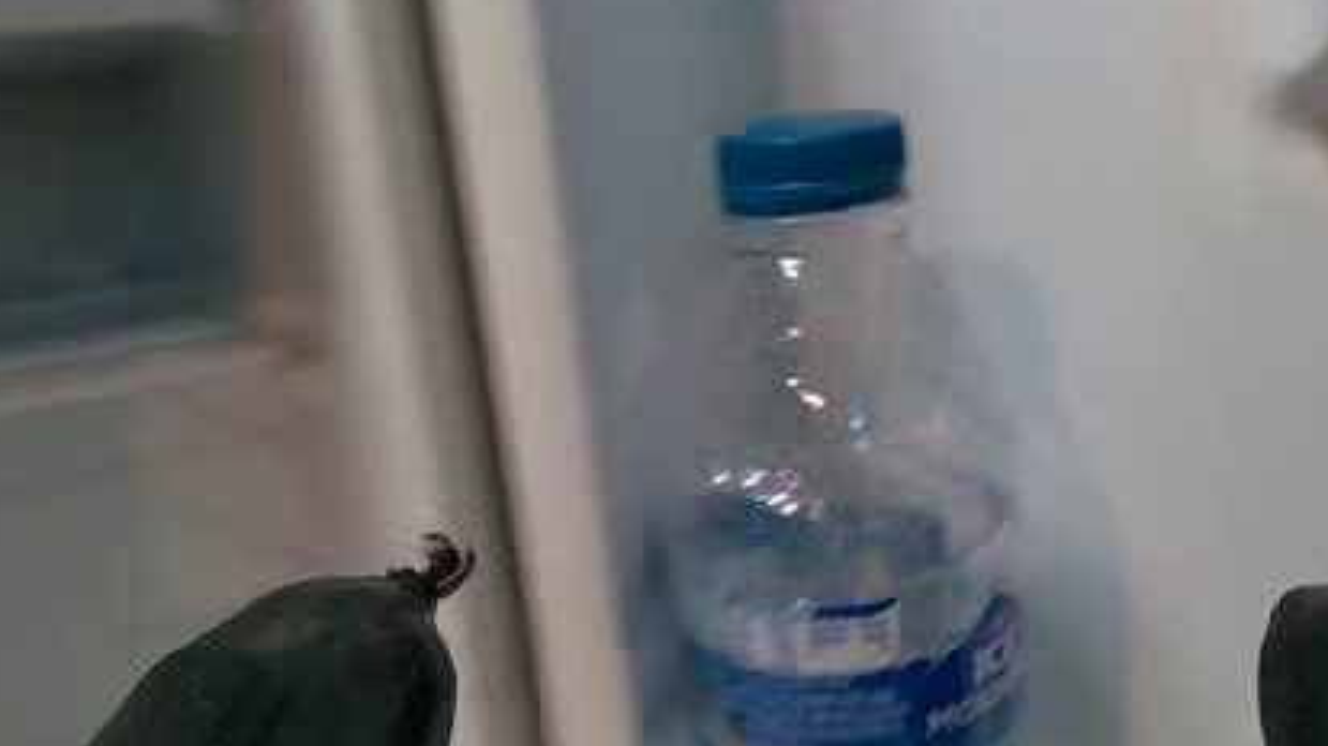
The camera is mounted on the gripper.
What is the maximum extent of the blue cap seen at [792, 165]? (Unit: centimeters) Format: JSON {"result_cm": 2.8}
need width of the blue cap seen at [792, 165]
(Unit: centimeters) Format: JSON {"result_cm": 1.4}
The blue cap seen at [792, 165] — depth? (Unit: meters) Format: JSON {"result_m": 0.190}
